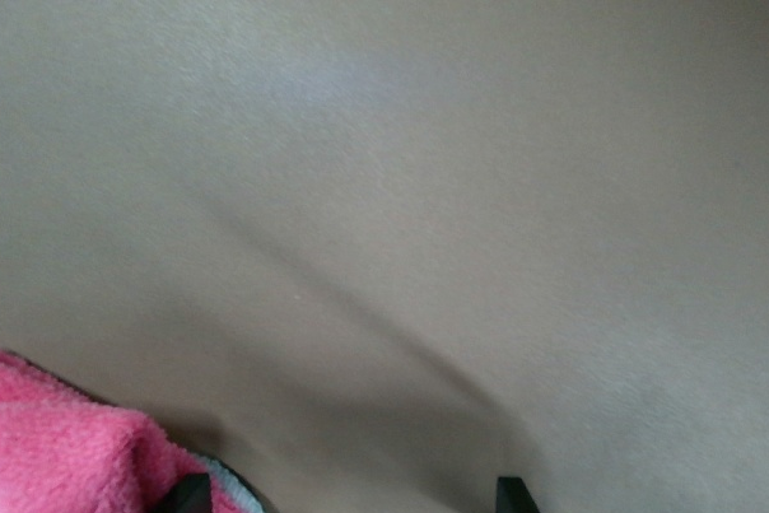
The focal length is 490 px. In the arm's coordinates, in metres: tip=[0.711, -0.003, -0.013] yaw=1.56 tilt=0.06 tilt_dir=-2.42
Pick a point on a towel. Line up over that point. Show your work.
Towel: pixel (71, 483)
Where the gripper would land: (359, 486)
Gap right in the image: about -0.061 m
Gap up in the image: about 0.022 m
Image right, in the arm's axes = (cos(yaw), sin(yaw)) = (cos(1.56), sin(1.56)) = (0.011, 1.000)
Image up, in the arm's axes = (-sin(yaw), cos(yaw)) = (-1.000, 0.011)
Move = gap right * image right + gap up * image up = -0.061 * (0.011, 1.000) + 0.022 * (-1.000, 0.011) = (-0.023, -0.061) m
Goal = tip + move = (0.711, -0.003) + (-0.023, -0.061) = (0.688, -0.064) m
Distance to move = sqrt((-0.023)^2 + (-0.061)^2) = 0.065 m
Lined up already (within 0.02 m)? 0.065 >= 0.02, so no
